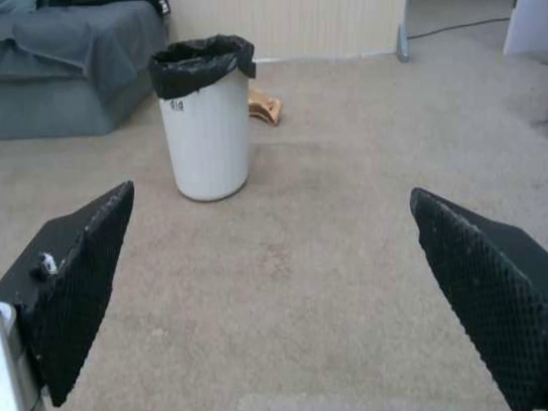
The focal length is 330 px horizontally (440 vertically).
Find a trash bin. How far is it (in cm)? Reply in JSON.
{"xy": [199, 76], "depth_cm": 67.0}
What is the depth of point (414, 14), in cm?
226.8
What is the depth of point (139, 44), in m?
1.303
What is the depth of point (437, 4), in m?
2.507
